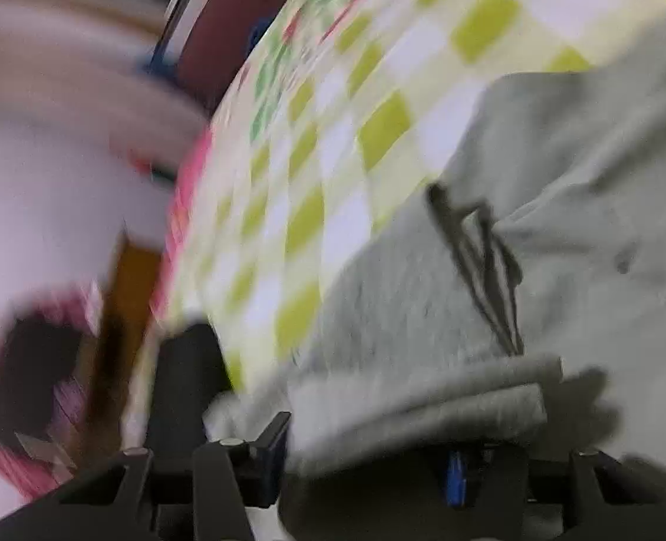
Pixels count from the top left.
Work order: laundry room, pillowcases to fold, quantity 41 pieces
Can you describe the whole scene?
A piece of grey fabric lies bunched and folded in front of a black gripper, on top of a green and white checked cloth. The view is tilted, and the background is blurry, with pink and dark shapes near a pale wall.
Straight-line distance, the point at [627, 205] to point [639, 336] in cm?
About 4.5 cm.
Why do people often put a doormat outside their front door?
It lets people wipe dirt and water off their shoes before going inside.
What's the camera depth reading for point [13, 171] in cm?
About 192.7 cm.
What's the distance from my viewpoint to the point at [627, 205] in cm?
About 12.2 cm.
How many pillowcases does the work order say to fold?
41 pieces
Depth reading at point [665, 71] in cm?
About 11.2 cm.
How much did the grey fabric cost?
I can't tell its price from a photo.
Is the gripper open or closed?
It looks open.
